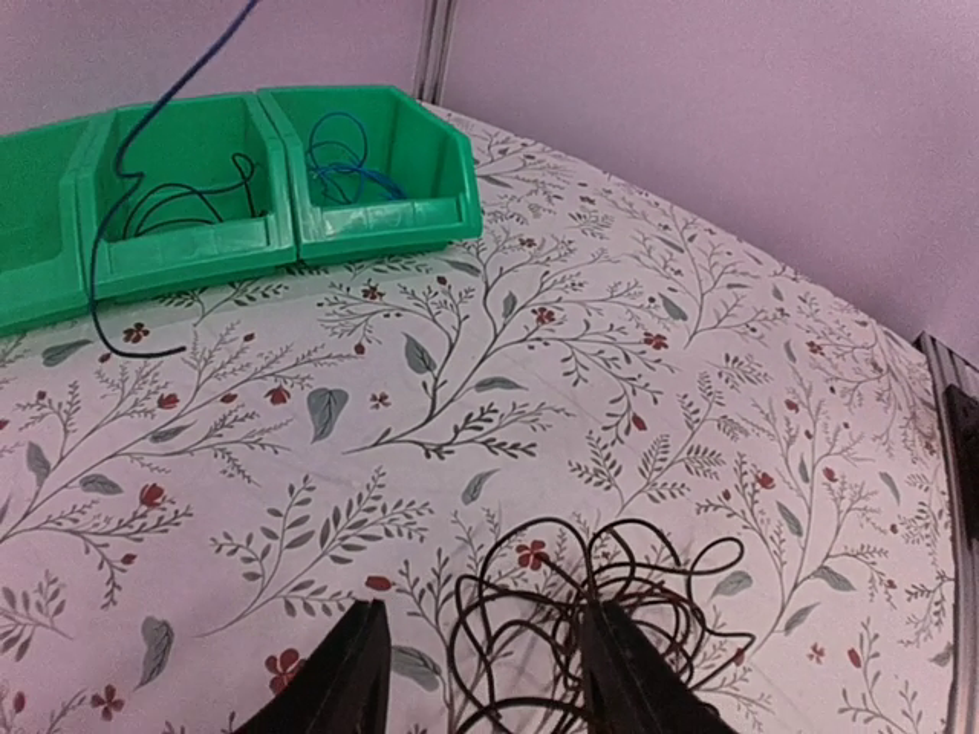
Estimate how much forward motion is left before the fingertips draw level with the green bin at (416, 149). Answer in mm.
I'd say 339 mm.
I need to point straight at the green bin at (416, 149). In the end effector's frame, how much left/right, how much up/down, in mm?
Go 53 mm left and 72 mm up.
